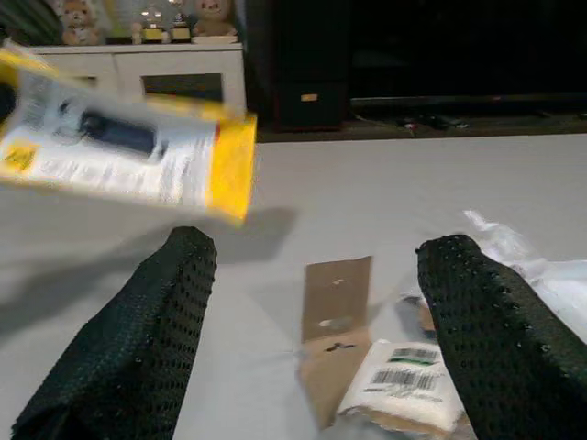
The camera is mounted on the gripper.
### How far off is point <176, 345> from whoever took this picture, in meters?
It's roughly 0.072 m from the lens.

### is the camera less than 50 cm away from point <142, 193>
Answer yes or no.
Yes.

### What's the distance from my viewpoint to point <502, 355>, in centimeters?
Around 6.7 cm.

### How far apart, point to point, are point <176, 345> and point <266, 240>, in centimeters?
They're about 32.2 cm apart.

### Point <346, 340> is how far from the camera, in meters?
Its depth is about 0.257 m.

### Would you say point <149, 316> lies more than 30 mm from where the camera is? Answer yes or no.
Yes.

